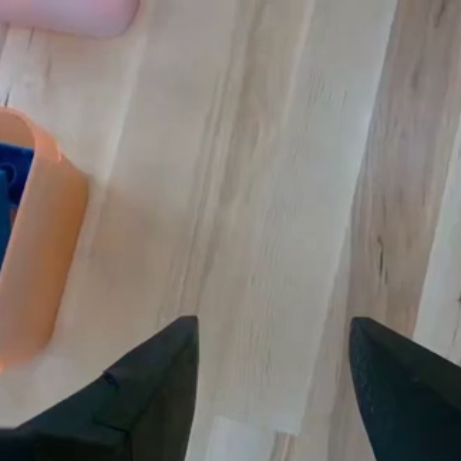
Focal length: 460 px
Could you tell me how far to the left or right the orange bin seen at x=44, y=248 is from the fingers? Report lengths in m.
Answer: Looks like 0.106 meters left.
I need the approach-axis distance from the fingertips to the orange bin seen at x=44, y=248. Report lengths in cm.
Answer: Close to 11.6 centimeters.
